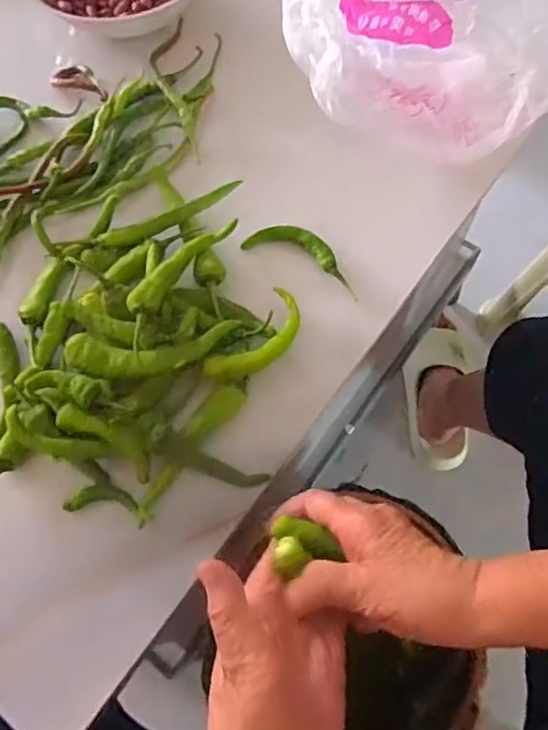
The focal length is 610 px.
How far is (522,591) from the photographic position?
12.50 inches

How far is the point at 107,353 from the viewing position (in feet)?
1.415

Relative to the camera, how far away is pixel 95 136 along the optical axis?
52.9 centimetres

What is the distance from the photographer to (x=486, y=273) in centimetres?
159.6

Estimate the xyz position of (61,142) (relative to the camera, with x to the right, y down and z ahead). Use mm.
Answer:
(-186, -197, 531)

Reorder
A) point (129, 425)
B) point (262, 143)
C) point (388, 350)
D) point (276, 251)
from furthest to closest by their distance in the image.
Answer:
point (388, 350)
point (262, 143)
point (276, 251)
point (129, 425)

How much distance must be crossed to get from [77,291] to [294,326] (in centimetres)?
16.9

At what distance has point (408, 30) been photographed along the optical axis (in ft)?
1.761

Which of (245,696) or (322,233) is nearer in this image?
(245,696)

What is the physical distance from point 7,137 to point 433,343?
64.9cm

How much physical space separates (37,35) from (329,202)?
394mm

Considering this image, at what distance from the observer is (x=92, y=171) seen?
1.712 ft

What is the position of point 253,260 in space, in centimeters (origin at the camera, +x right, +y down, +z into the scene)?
(-1.6, -8.7, 49.1)

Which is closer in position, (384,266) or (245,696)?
(245,696)

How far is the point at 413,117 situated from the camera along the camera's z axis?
496mm

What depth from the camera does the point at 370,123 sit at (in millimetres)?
521

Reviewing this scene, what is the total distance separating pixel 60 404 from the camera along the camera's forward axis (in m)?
0.417

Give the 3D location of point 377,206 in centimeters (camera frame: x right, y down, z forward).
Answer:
(9.4, -14.3, 52.9)

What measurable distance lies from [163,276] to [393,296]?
18.6 centimetres

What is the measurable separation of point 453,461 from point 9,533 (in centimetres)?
65.7

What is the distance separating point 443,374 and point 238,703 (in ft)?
2.303

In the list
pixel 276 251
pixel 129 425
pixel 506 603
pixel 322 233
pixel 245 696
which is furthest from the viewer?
pixel 322 233
